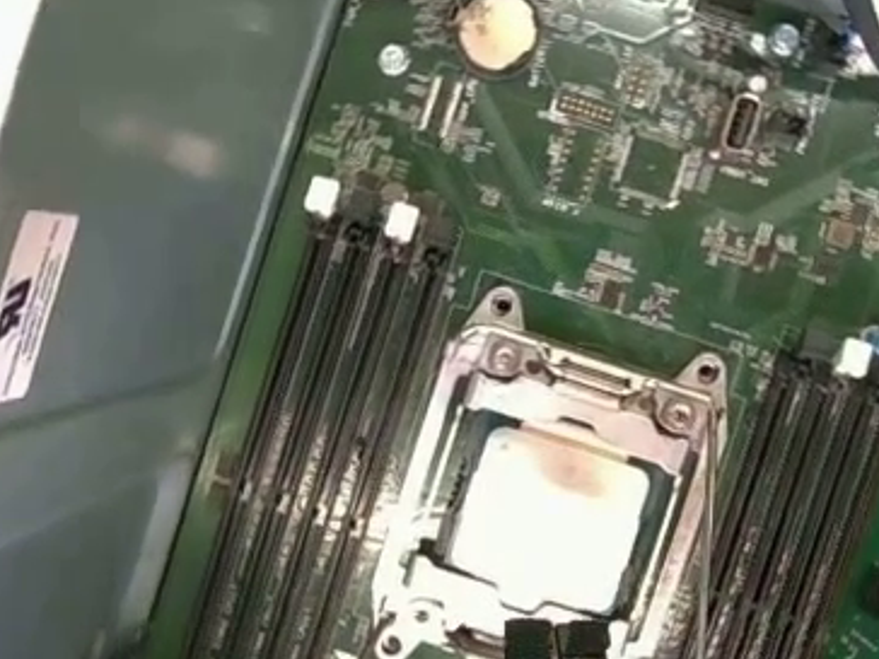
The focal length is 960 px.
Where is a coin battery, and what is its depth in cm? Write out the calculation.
Location: (493, 25)
Endpoints: (457, 31), (537, 31)
Apparent span = 537 - 457 = 80 px
Actual span: about 2.0 cm
Distance from the camera = focal length * actual span / apparent span = 960 * 2.0 / 80 = 24.0 cm
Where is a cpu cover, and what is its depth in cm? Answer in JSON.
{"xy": [583, 372], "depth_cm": 24.3}
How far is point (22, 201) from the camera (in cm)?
13.2
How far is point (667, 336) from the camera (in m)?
0.248
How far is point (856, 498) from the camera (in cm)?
24.4
